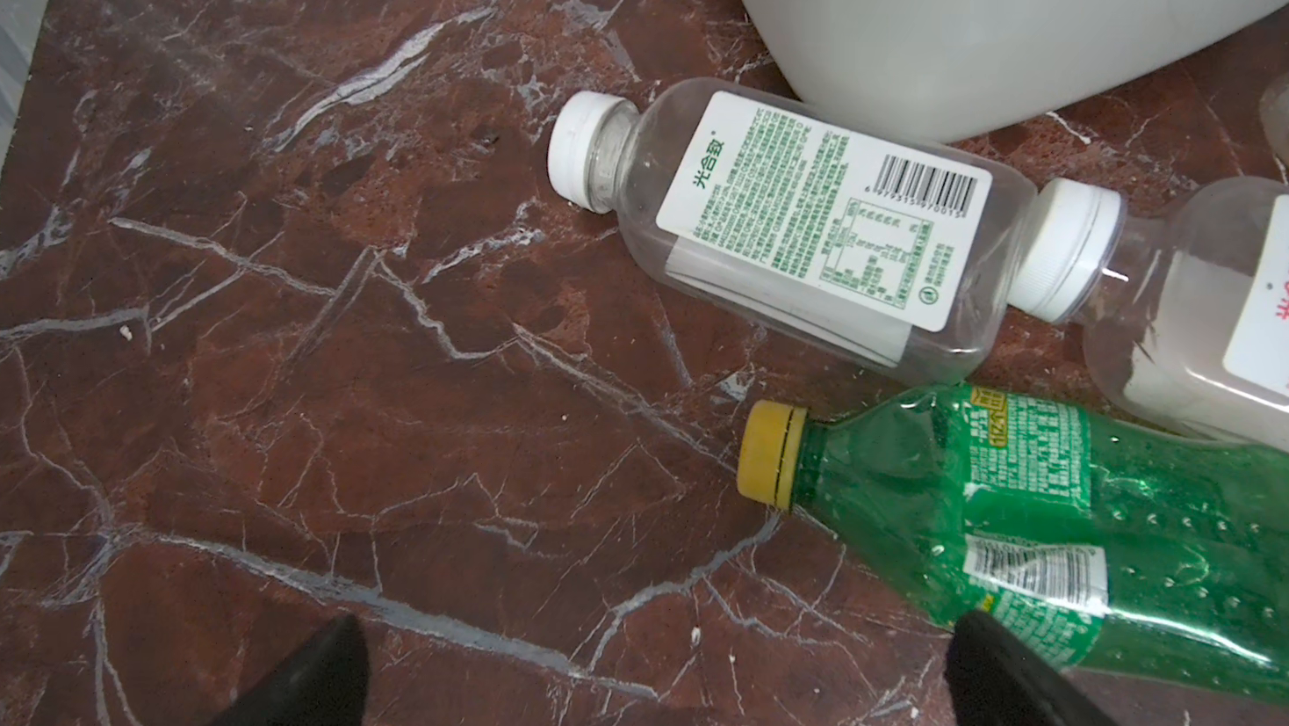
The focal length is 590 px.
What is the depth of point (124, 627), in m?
0.23
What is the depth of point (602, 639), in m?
0.20
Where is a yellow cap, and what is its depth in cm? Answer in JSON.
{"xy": [769, 453], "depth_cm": 17.9}
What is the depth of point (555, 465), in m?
0.22
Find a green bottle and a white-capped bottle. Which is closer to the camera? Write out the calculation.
Green bottle: pixel (1162, 555), depth ≈ 14.2 cm
White-capped bottle: pixel (851, 237), depth ≈ 18.2 cm
Depths: 14.2 < 18.2
Closer: green bottle
